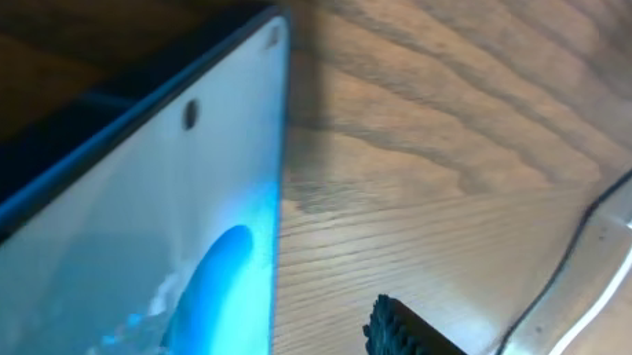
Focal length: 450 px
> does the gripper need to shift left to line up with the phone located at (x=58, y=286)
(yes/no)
Yes
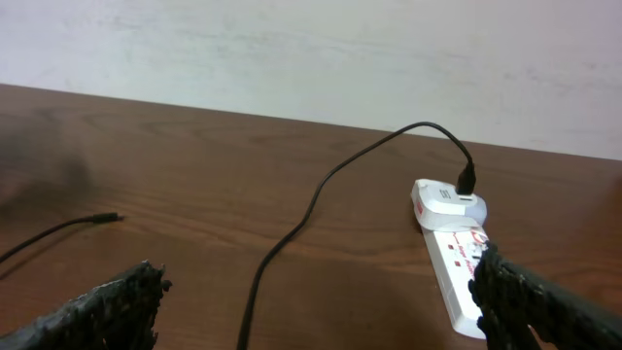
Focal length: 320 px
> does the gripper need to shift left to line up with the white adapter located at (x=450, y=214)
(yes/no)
No
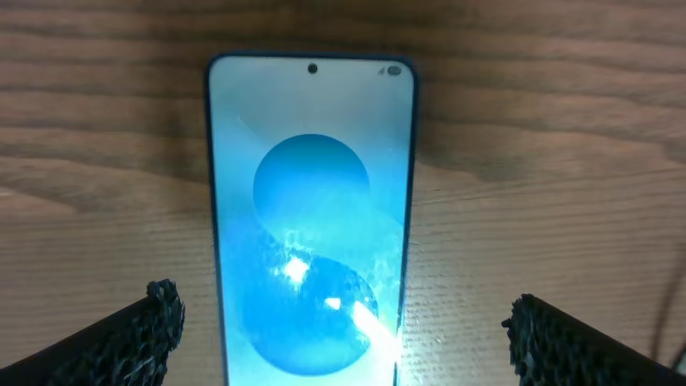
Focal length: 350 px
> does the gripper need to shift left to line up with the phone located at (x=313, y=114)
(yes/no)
Yes
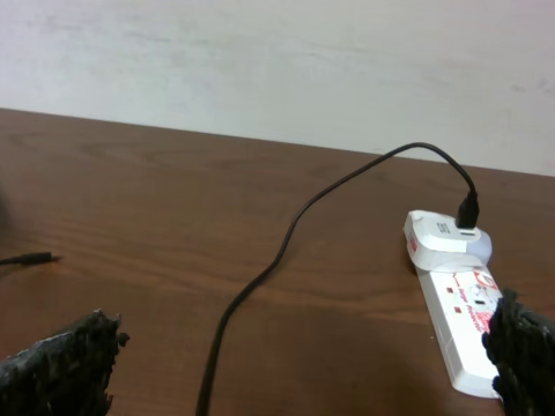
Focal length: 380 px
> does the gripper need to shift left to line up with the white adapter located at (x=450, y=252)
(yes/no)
No
